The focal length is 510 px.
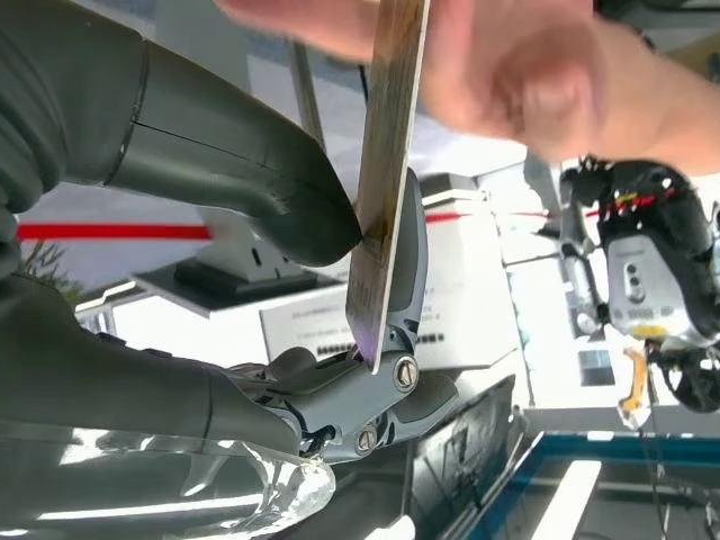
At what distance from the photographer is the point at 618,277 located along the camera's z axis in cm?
166.8

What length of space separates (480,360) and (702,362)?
126.08 inches

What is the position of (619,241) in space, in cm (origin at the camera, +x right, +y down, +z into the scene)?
(85.9, -9.5, 166.3)

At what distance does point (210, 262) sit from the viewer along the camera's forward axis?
1.275 metres

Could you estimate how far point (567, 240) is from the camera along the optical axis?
1.895m

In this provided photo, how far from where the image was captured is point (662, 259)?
1.518m

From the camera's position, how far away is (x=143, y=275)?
1257mm

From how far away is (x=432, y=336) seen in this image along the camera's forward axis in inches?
192.86

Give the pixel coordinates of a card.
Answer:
[389, 170]

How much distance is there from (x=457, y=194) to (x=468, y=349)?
1.542 m

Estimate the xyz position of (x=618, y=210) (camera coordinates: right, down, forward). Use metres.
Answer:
(0.887, -0.203, 1.722)

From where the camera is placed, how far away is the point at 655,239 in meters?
1.555

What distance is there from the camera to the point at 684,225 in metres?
1.511
